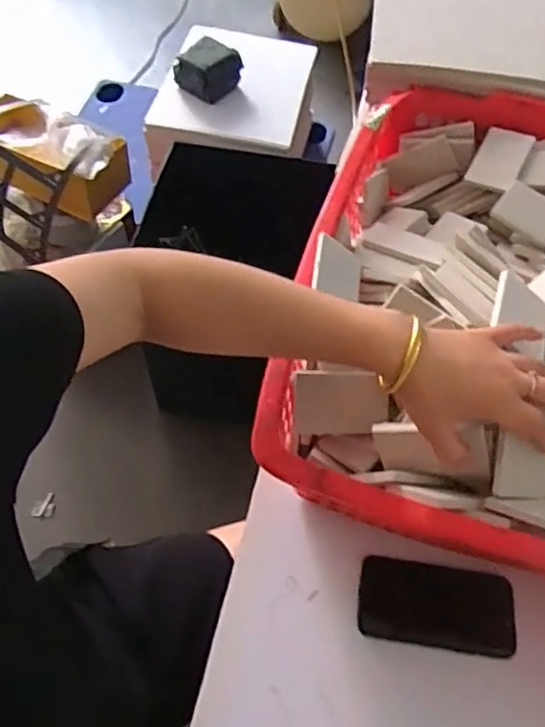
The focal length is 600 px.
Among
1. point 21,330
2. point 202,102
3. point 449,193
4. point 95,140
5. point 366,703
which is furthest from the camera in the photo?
point 202,102

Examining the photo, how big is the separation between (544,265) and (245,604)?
1.521ft

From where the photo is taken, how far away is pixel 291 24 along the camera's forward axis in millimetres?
2232

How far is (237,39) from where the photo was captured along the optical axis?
5.391 feet

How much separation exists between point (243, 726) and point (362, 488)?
0.248m

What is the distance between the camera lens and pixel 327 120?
1860mm

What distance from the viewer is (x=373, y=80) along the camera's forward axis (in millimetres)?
740

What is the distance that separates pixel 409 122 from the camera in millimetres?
741

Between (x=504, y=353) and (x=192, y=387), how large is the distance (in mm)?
1096

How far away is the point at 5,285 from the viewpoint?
1.148 feet

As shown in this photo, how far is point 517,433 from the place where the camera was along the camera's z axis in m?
0.463

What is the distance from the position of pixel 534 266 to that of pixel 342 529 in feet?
1.138

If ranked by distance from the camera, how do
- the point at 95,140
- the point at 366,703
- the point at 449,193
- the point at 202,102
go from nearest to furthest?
the point at 366,703 < the point at 449,193 < the point at 95,140 < the point at 202,102

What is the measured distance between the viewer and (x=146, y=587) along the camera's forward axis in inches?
25.24

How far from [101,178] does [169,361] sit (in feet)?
1.526

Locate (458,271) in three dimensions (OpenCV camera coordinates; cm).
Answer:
(18.1, -9.0, 58.5)

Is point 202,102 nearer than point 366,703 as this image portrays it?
No

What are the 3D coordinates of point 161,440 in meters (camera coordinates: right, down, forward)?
(-0.285, 0.198, 1.556)

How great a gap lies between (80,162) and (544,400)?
995mm

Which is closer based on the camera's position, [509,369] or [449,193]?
[509,369]

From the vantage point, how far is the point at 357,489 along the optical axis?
465mm

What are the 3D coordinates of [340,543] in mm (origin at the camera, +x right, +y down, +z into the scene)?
(68, 181, 610)

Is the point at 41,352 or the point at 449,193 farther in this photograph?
the point at 449,193
